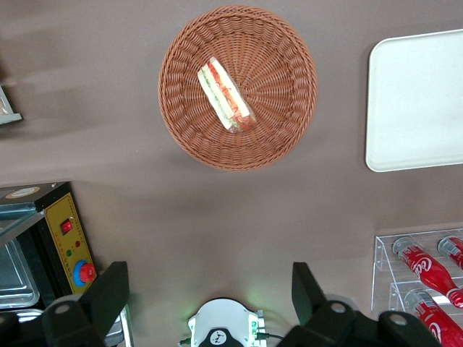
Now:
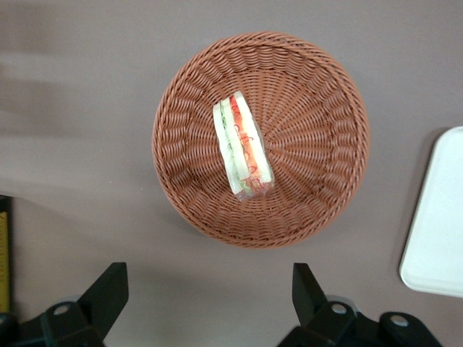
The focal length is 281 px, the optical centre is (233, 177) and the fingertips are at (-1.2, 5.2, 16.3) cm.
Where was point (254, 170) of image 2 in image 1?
[236, 109]
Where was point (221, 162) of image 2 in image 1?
[214, 113]
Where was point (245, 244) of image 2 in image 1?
[246, 168]
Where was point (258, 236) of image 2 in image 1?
[254, 160]
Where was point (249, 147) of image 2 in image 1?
[229, 95]
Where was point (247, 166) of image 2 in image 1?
[231, 108]
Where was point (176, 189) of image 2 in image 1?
[187, 141]
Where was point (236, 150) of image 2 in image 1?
[221, 99]
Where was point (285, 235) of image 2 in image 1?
[273, 154]
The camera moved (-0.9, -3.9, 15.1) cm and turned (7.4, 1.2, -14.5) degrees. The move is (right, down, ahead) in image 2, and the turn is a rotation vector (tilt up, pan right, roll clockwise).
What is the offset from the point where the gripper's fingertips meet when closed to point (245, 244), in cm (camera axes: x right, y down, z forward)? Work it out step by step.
In image 1: (246, 168)
Lens distortion: small
Without the rotation = (246, 168) rotated by (-7.4, -1.2, 14.5) degrees = (237, 207)
Parallax in y = 207 - 244 = -37 px
Pixels from centre = 207 - 177 = 30 px
Depth = (focal length * move down - pixels from centre * move ahead) / parallax = (281 * (-3.9) - 30 * 15.1) / (-37) = (-1095.9 - 453) / (-37) = -1548.9 / (-37) = 41.9 cm
Right of the camera = (x - centre x) * depth / focal length = (245 - 233) * 41.9 / 281 = 1.8 cm
Down from the camera = (y - centre y) * depth / focal length = (244 - 177) * 41.9 / 281 = 10.0 cm
From the fingertips = (right, down, depth) - fingertips = (1.8, 10.0, 41.9) - (-1.2, 5.2, 16.3) = (3.0, 4.8, 25.6) cm
Between the fingers? no
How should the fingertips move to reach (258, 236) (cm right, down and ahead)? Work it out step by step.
In image 1: (254, 160)
Lens distortion: small
Without the rotation = (254, 160) rotated by (-7.4, -1.2, 14.5) degrees = (247, 201)
Parallax in y = 201 - 236 = -35 px
Pixels from centre = 201 - 177 = 24 px
Depth = (focal length * move down - pixels from centre * move ahead) / parallax = (281 * (-3.9) - 24 * 15.1) / (-35) = (-1095.9 - 362.4) / (-35) = -1458.3 / (-35) = 41.7 cm
Right of the camera = (x - centre x) * depth / focal length = (258 - 233) * 41.7 / 281 = 3.7 cm
Down from the camera = (y - centre y) * depth / focal length = (236 - 177) * 41.7 / 281 = 8.8 cm
From the fingertips = (right, down, depth) - fingertips = (3.7, 8.8, 41.7) - (-1.2, 5.2, 16.3) = (4.9, 3.6, 25.4) cm
Between the fingers? no
